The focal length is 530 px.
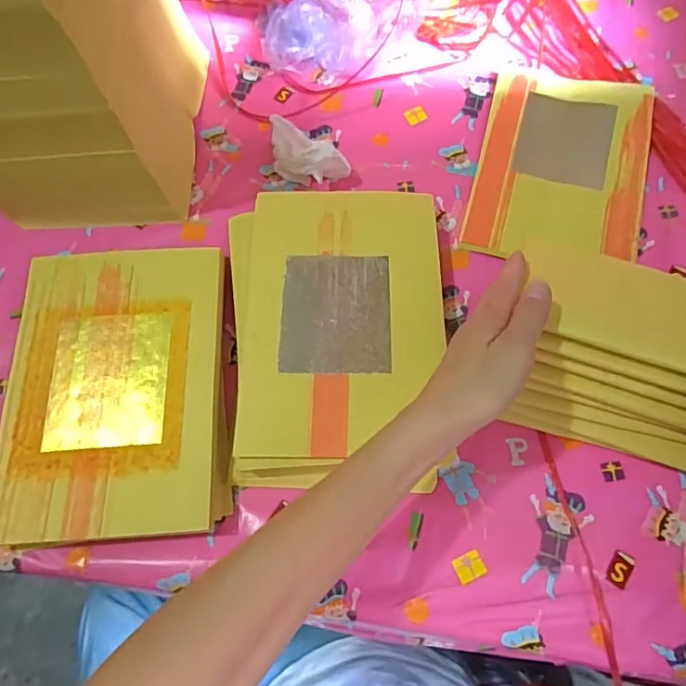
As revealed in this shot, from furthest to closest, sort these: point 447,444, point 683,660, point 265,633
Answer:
point 683,660 > point 447,444 > point 265,633

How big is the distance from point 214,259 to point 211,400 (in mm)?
127

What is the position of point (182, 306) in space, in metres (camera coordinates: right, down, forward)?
(-0.134, -0.030, 0.442)

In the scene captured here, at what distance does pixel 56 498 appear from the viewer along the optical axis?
38.4 centimetres

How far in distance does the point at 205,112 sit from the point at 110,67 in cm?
17.3

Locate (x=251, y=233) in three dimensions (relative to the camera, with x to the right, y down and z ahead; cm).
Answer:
(-8.1, -9.6, 46.3)

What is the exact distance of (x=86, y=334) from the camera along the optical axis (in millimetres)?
433

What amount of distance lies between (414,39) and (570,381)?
431 millimetres

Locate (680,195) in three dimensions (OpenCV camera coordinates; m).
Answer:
(0.324, -0.141, 0.492)

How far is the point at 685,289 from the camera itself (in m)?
0.42

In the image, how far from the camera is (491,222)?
1.611 feet

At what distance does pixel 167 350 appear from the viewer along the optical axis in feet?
1.40

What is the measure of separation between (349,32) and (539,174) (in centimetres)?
25.0

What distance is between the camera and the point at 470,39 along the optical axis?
58.2 cm

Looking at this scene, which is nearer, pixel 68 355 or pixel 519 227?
pixel 68 355

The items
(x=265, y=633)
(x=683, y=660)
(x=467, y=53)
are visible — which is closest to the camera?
(x=265, y=633)

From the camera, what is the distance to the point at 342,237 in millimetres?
455

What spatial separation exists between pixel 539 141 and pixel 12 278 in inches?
20.62

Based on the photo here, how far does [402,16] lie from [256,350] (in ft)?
1.37

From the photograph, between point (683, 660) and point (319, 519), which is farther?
point (683, 660)

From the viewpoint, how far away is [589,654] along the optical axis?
14.20 inches

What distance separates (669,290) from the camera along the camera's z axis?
420 mm

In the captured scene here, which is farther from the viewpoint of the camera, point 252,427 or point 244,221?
point 244,221
